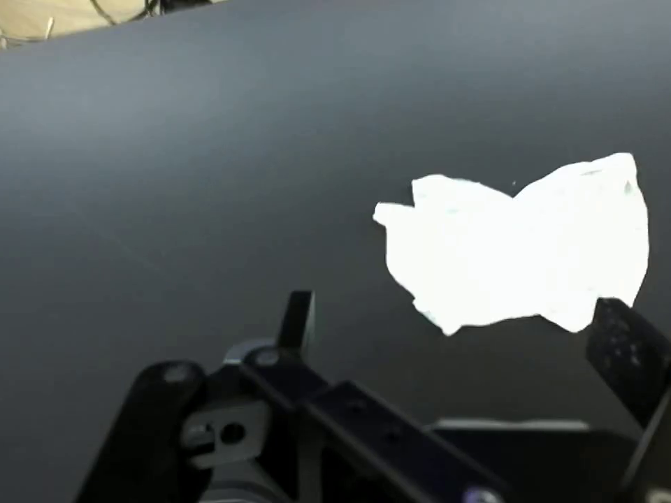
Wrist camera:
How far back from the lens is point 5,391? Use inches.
24.0 inches

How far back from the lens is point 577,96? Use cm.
44.9 centimeters

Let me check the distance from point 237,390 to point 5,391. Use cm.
62.7 centimeters

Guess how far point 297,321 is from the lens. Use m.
0.135 meters

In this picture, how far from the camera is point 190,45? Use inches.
19.6 inches

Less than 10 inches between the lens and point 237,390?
Yes

